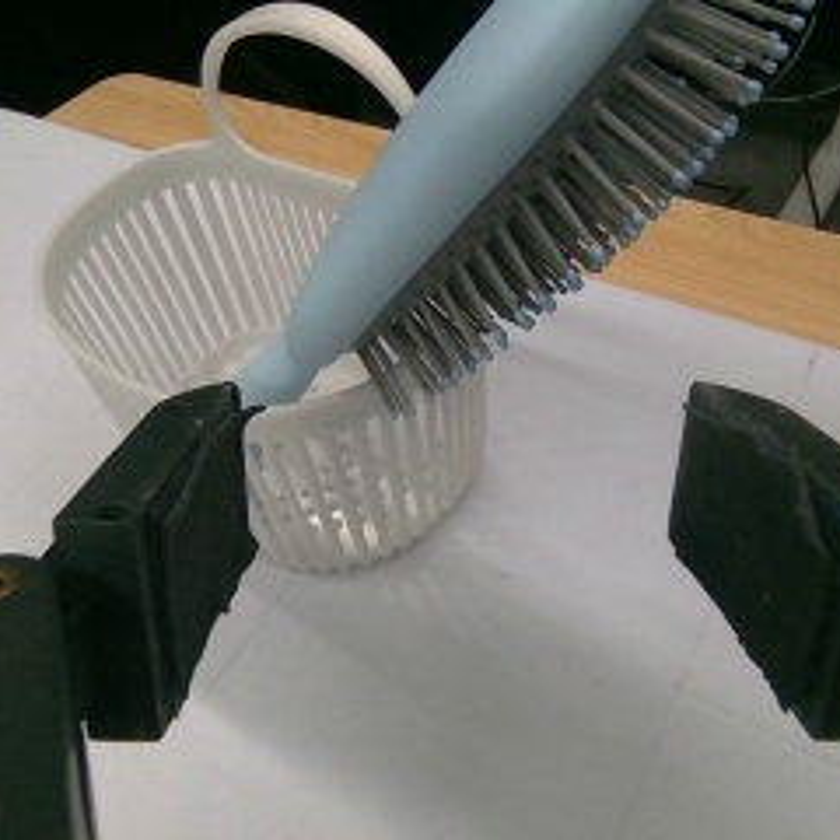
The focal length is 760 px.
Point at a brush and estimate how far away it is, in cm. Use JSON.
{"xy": [568, 120], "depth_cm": 11.0}
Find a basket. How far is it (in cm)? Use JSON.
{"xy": [176, 257], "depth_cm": 27.6}
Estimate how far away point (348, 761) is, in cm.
21.3
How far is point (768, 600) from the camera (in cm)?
8.4
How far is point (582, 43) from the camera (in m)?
0.10
